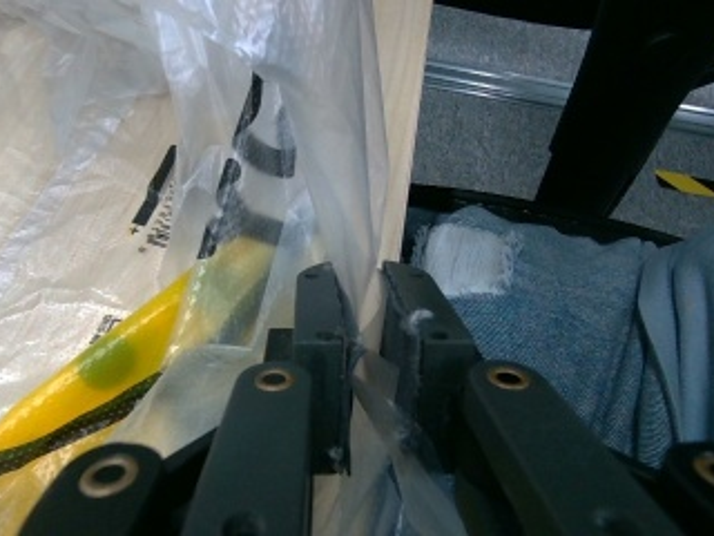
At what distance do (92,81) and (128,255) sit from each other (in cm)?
7.1

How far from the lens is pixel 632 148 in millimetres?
341

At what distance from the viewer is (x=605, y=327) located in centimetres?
19.3

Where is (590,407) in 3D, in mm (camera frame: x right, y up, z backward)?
(82, -49, -177)

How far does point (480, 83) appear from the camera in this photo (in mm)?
1072

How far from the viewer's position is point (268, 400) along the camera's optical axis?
0.064 metres

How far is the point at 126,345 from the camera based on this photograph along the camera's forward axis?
9.8 cm

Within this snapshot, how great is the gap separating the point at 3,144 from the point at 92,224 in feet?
0.145

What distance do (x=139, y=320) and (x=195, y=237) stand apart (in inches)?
0.87

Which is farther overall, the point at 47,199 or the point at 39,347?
the point at 47,199

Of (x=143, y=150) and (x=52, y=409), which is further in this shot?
(x=143, y=150)

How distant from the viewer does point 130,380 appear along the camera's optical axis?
3.54 inches

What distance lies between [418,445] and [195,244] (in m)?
0.064

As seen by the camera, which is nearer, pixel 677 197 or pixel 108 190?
pixel 108 190

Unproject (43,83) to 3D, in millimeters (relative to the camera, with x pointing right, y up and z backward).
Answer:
(-106, 62, -155)

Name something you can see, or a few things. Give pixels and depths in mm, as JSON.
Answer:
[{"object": "yellow pack", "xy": [126, 358], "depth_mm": 93}]

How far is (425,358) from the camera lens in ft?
0.250

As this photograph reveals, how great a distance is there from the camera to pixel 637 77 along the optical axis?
0.968 feet
